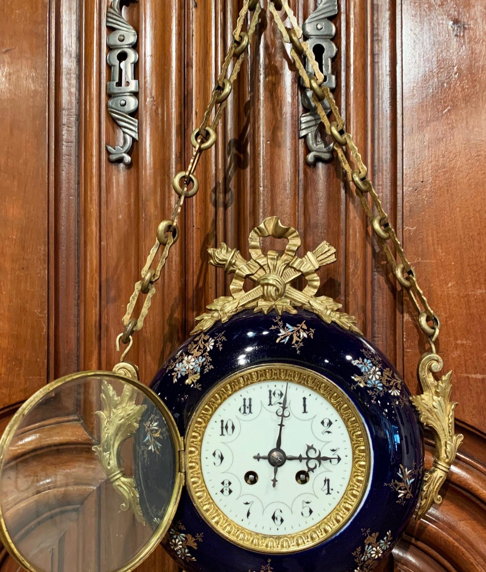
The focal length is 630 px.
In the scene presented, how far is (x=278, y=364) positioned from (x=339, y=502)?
5.0 inches

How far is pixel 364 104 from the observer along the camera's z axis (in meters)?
0.65

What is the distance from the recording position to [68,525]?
0.49m

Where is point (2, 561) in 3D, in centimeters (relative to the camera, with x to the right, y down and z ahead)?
(-25, 29, 65)

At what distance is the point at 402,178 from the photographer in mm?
651

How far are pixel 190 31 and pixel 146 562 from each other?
22.1 inches

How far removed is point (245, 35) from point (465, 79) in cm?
23

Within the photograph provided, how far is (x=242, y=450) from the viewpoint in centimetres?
52

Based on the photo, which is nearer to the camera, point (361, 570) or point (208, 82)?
point (361, 570)

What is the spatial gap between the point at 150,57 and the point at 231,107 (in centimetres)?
10

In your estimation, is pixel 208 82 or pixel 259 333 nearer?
pixel 259 333

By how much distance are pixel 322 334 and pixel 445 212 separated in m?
0.21

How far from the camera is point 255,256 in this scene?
579 millimetres

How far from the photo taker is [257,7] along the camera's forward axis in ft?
2.11

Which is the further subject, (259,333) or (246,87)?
(246,87)

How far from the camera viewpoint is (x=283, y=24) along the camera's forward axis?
24.9 inches

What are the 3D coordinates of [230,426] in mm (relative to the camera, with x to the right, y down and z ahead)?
(-10, 120, 528)

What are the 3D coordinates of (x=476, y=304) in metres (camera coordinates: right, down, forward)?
(0.24, 0.02, 0.63)

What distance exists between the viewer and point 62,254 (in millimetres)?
678

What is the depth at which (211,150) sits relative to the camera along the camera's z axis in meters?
0.67

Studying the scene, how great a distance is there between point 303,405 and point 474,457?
22 centimetres
